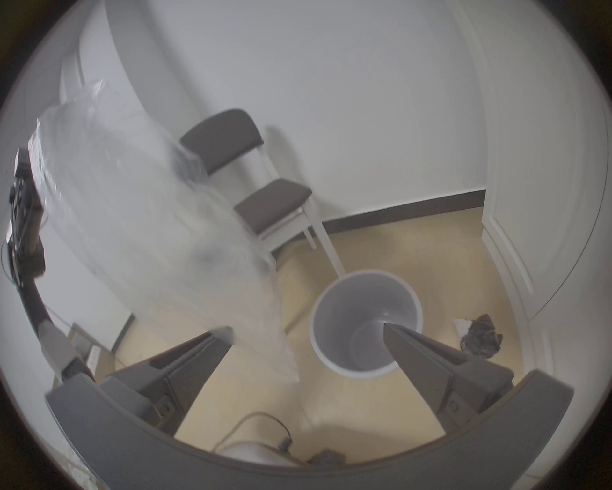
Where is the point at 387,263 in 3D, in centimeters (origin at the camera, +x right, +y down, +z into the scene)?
(33.4, 7.3, 63.0)

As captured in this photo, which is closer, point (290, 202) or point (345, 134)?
point (290, 202)

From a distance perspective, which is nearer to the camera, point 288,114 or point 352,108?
point 352,108

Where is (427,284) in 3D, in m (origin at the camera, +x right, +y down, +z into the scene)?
(0.423, 0.132, 0.485)

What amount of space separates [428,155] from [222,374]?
1.279m

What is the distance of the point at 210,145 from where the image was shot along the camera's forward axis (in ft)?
1.709

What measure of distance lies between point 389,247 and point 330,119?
589 mm

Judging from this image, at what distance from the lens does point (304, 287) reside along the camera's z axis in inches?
29.69

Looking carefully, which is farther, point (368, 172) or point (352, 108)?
point (368, 172)

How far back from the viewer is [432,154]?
511mm

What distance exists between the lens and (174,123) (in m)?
0.513

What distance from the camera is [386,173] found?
63.7 centimetres

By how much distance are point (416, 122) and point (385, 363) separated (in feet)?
2.684

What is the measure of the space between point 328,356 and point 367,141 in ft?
2.373

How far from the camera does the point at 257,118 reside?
1.994ft

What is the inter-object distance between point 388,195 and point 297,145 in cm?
47.2

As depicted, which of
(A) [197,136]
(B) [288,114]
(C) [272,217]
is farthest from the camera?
(B) [288,114]

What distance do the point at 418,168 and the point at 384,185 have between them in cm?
16.5

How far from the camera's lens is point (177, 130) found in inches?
20.91

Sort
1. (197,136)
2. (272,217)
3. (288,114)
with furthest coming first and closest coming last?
(288,114) > (197,136) > (272,217)

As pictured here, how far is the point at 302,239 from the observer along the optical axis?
1.052 m

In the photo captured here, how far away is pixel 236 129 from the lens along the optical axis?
0.526m

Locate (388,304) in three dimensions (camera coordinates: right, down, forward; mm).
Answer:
(218, 154, 393)
